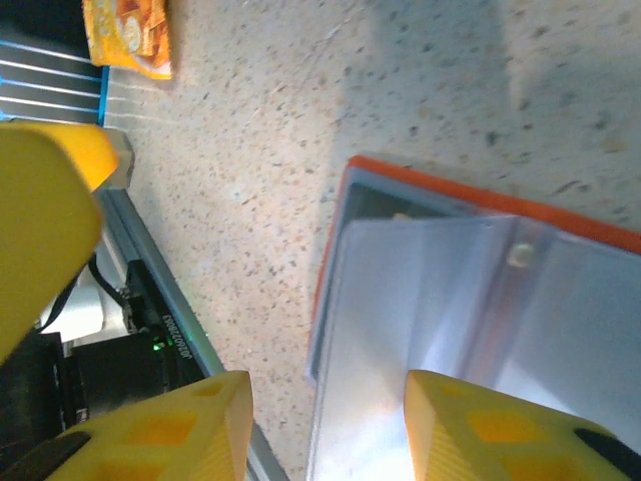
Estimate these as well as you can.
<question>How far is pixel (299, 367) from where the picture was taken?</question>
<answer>The depth is 0.191 m.</answer>
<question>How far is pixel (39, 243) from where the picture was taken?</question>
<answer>The depth is 0.042 m.</answer>
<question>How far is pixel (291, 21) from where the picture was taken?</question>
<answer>The depth is 0.176 m.</answer>
